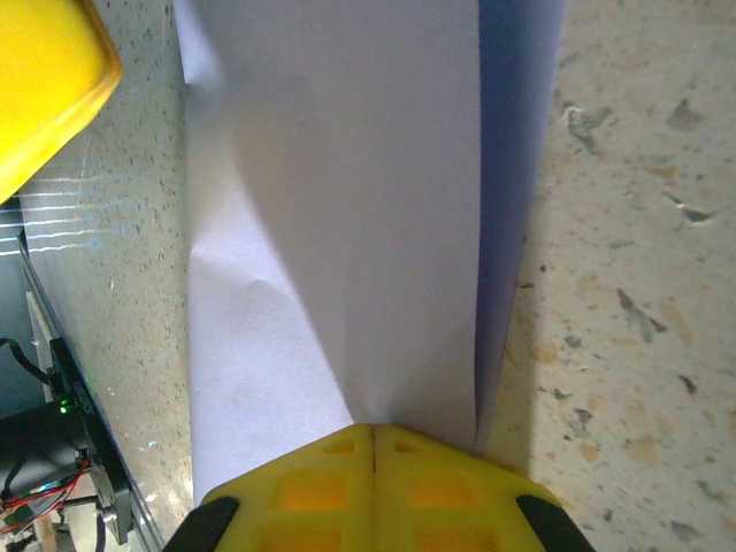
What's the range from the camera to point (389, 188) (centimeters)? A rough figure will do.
~8 centimetres
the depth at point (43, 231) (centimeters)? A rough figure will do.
~40 centimetres
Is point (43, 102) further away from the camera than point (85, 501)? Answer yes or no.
no
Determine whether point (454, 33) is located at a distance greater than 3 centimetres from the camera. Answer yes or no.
yes
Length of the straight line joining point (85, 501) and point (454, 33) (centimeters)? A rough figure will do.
~48 centimetres
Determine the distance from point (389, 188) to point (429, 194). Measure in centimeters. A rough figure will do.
~1 centimetre
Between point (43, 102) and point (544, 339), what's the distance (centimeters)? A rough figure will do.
~9 centimetres
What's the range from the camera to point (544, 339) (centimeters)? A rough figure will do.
~6 centimetres
